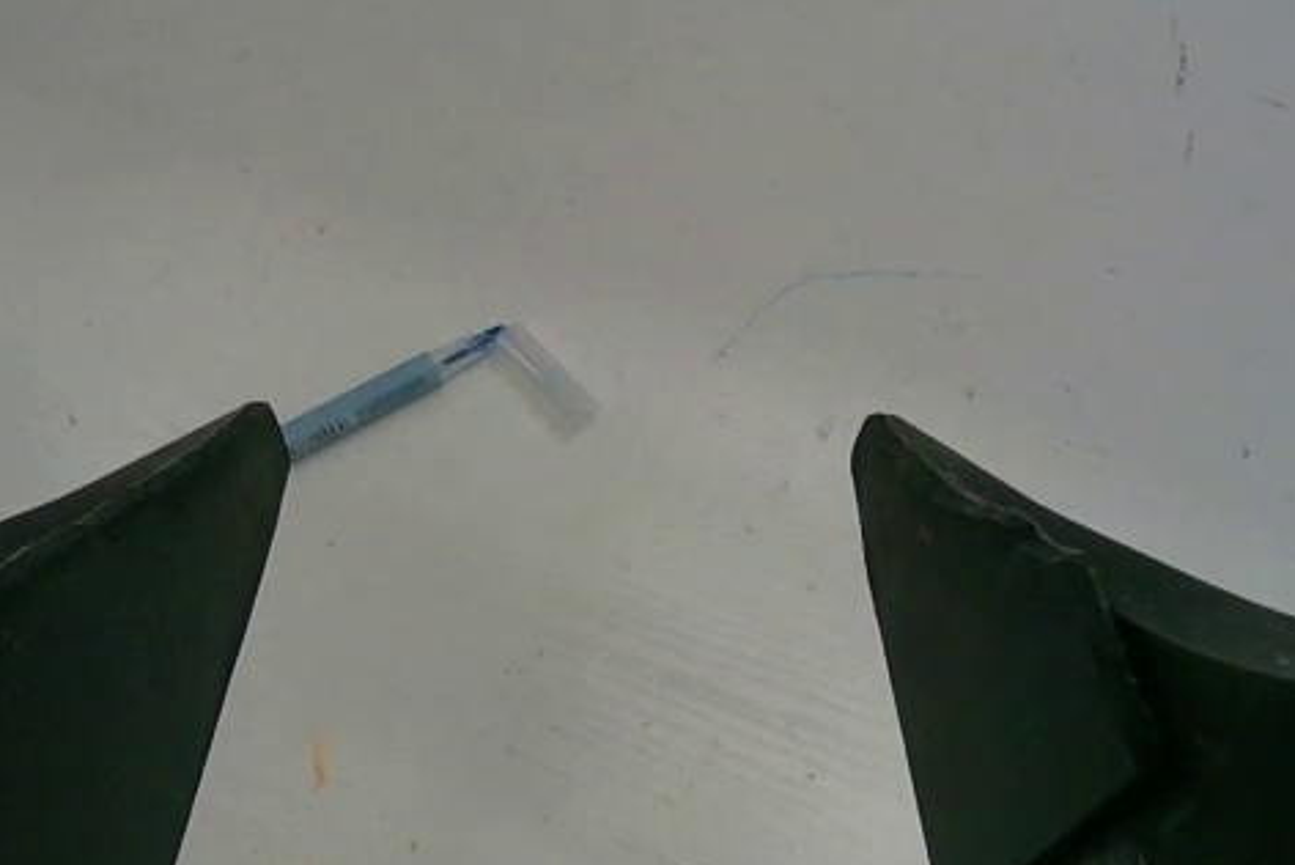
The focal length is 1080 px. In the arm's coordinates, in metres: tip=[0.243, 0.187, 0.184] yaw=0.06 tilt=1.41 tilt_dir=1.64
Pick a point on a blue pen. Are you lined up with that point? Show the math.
Blue pen: at (429, 372)
Where the gripper would land, going straight down: (618, 688)
Offset right in the picture ≈ -0.059 m
Offset up in the picture ≈ 0.093 m
Picture right, in the arm's axes = (cos(yaw), sin(yaw)) = (cos(0.06), sin(0.06)) = (0.998, 0.060)
Picture up, in the arm's axes = (-sin(yaw), cos(yaw)) = (-0.060, 0.998)
Move = offset right · picture right + offset up · picture up = -0.059 · (0.998, 0.060) + 0.093 · (-0.060, 0.998) = (-0.064, 0.089) m
Target = tip + move = (0.243, 0.187) + (-0.064, 0.089) = (0.179, 0.276) m
Distance to move = √((-0.064)² + 0.089²) = 0.110 m
Lined up (within 0.02 m)? 0.110 ≥ 0.02, so no
